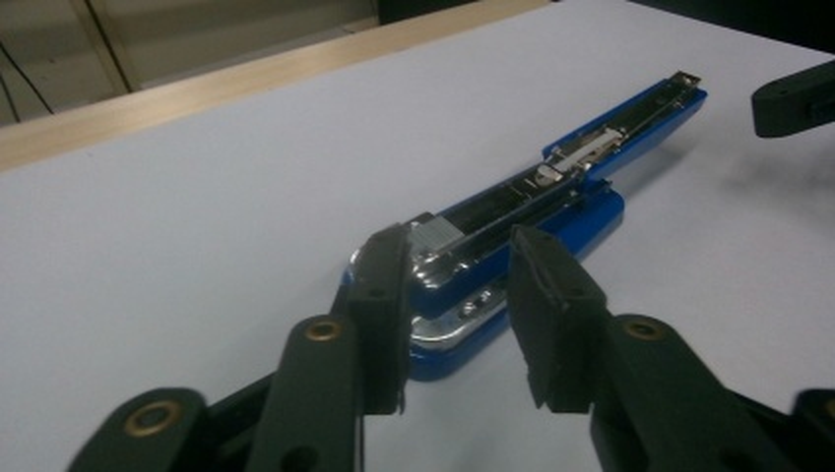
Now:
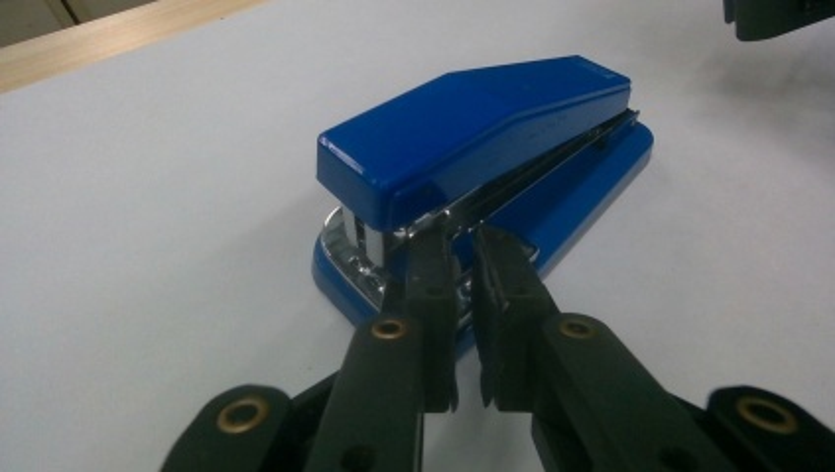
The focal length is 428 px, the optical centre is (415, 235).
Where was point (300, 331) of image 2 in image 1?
hidden
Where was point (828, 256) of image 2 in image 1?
[771, 308]
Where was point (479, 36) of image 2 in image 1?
[479, 115]
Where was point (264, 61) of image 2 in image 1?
[296, 130]
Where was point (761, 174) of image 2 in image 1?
[717, 237]
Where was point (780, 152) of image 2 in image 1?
[734, 220]
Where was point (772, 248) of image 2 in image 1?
[724, 300]
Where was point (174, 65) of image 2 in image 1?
[219, 131]
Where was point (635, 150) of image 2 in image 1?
[607, 214]
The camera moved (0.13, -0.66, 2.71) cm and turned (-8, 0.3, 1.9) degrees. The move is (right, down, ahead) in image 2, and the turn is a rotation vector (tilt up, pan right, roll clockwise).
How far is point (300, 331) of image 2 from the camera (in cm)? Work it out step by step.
Match in image 1: hidden, so can't triangulate
Depth by eye ≈ 12.3 cm
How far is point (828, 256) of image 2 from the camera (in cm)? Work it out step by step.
Match in image 1: (771, 308)
Lens distortion: small
Without the rotation = (771, 308) rotated by (8, -0.3, -1.9) degrees = (764, 236)
Disparity in x = 764 - 828 = -64 px
Pixels from centre = 764 - 415 = 349 px
Depth = (focal length × move right - pixels from centre × move ahead) / disparity = (428 × 0.13 - 349 × 2.71) / (-64) = (55.64 - 945.79) / (-64) = -890.15 / (-64) = 13.9 cm
